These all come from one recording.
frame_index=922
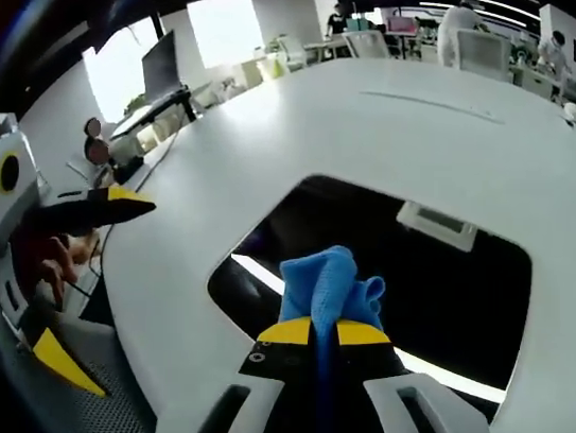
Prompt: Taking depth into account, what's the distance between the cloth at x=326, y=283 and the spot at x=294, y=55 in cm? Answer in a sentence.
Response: The cloth at x=326, y=283 and the spot at x=294, y=55 sit about 381.6 cm from each other.

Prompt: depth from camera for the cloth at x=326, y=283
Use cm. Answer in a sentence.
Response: The depth of the cloth at x=326, y=283 is 10.8 cm.

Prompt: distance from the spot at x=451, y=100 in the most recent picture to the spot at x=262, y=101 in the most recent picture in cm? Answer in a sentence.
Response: Going straight from the spot at x=451, y=100 in the most recent picture to the spot at x=262, y=101 in the most recent picture covers 45.2 cm.

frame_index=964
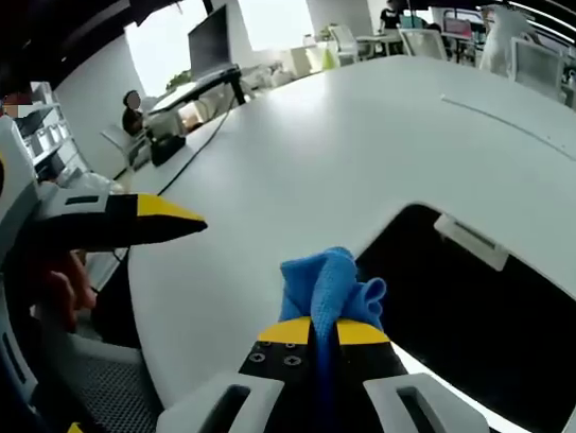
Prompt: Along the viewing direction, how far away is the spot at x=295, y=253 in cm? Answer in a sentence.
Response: Along the camera's viewing axis, the spot at x=295, y=253 is 17.4 cm out.

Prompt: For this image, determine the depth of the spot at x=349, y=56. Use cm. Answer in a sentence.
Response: The distance from the camera to the spot at x=349, y=56 comes out to 271.3 cm.

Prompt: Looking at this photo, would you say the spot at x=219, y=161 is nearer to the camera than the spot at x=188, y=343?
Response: No

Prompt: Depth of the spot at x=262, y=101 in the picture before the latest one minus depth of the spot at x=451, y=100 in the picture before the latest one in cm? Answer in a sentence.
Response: The depth gap between the spot at x=451, y=100 in the picture before the latest one and the farther spot at x=262, y=101 in the picture before the latest one is 21.0 cm.

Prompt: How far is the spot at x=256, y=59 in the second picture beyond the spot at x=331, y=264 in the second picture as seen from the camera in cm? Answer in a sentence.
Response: With the spot at x=331, y=264 in the second picture set to zero depth, the spot at x=256, y=59 in the second picture sits at 379.9 cm.

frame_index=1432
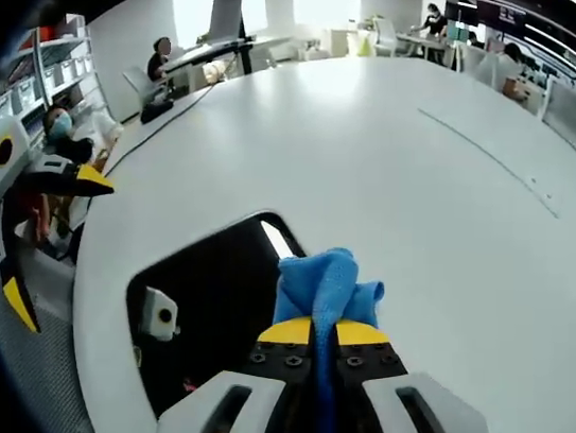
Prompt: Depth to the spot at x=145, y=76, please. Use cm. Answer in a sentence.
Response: The spot at x=145, y=76 sits 172.7 cm from the camera.

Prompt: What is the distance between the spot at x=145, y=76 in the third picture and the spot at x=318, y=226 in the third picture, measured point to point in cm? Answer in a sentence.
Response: The spot at x=318, y=226 in the third picture lies at a distance from the spot at x=145, y=76 in the third picture of about 271.7 cm.

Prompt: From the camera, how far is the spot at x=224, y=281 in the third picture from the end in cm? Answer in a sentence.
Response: From the lens, the spot at x=224, y=281 in the third picture from the end is about 16.7 cm away.

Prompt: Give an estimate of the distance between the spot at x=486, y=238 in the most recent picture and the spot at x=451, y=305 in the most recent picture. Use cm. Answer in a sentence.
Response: The distance of the spot at x=486, y=238 in the most recent picture from the spot at x=451, y=305 in the most recent picture is about 8.1 cm.

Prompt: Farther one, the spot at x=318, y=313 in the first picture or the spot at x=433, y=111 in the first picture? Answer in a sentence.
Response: Checking the spot at x=318, y=313 in the first picture against the spot at x=433, y=111 in the first picture, the farther from the camera turns out to be the spot at x=433, y=111 in the first picture.

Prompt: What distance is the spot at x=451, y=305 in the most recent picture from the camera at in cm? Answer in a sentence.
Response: The spot at x=451, y=305 in the most recent picture appears at a camera distance of 11.6 cm.

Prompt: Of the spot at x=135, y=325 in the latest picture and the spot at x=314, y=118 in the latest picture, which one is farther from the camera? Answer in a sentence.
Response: Of the spot at x=314, y=118 in the latest picture and the spot at x=135, y=325 in the latest picture, the more remote from the camera is the spot at x=314, y=118 in the latest picture.

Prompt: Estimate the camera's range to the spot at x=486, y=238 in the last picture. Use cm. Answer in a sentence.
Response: The spot at x=486, y=238 in the last picture appears at a camera distance of 14.1 cm.

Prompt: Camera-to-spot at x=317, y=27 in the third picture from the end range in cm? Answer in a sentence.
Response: The estimated depth of the spot at x=317, y=27 in the third picture from the end from the camera is 445.3 cm.

